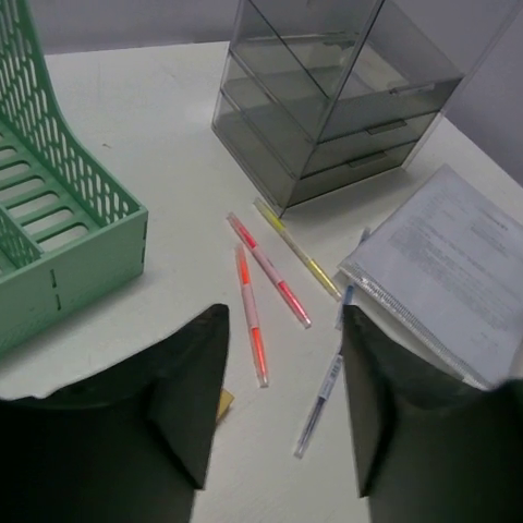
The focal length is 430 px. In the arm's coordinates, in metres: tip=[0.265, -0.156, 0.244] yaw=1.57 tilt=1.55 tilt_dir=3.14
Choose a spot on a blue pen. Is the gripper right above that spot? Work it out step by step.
Blue pen: at (325, 391)
Going straight down, the gripper lands at: (188, 468)
Offset right in the image ~ 0.113 m
Offset up in the image ~ 0.075 m
Image right, in the arm's axes = (cos(yaw), sin(yaw)) = (cos(1.57), sin(1.57)) = (0.001, 1.000)
Image up, in the arm's axes = (-sin(yaw), cos(yaw)) = (-1.000, 0.001)
Move = offset right * image right + offset up * image up = 0.113 * (0.001, 1.000) + 0.075 * (-1.000, 0.001) = (-0.075, 0.113) m
Goal = tip + move = (0.265, -0.156) + (-0.075, 0.113) = (0.190, -0.043) m
Distance to move = sqrt((-0.075)**2 + 0.113**2) = 0.136 m
Lined up (within 0.02 m)? 0.136 >= 0.02, so no
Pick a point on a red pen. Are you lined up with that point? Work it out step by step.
Red pen: at (240, 229)
Going straight down, the gripper lands at: (188, 468)
Offset right in the image ~ 0.014 m
Offset up in the image ~ 0.244 m
Image right, in the arm's axes = (cos(yaw), sin(yaw)) = (cos(1.57), sin(1.57)) = (0.001, 1.000)
Image up, in the arm's axes = (-sin(yaw), cos(yaw)) = (-1.000, 0.001)
Move = offset right * image right + offset up * image up = 0.014 * (0.001, 1.000) + 0.244 * (-1.000, 0.001) = (-0.244, 0.014) m
Goal = tip + move = (0.265, -0.156) + (-0.244, 0.014) = (0.021, -0.142) m
Distance to move = sqrt((-0.244)**2 + 0.014**2) = 0.244 m
Lined up (within 0.02 m)? 0.244 >= 0.02, so no
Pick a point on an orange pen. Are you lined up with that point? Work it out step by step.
Orange pen: at (243, 269)
Going straight down, the gripper lands at: (188, 468)
Offset right in the image ~ 0.023 m
Offset up in the image ~ 0.190 m
Image right, in the arm's axes = (cos(yaw), sin(yaw)) = (cos(1.57), sin(1.57)) = (0.001, 1.000)
Image up, in the arm's axes = (-sin(yaw), cos(yaw)) = (-1.000, 0.001)
Move = offset right * image right + offset up * image up = 0.023 * (0.001, 1.000) + 0.190 * (-1.000, 0.001) = (-0.190, 0.023) m
Goal = tip + move = (0.265, -0.156) + (-0.190, 0.023) = (0.075, -0.133) m
Distance to move = sqrt((-0.190)**2 + 0.023**2) = 0.191 m
Lined up (within 0.02 m)? 0.191 >= 0.02, so no
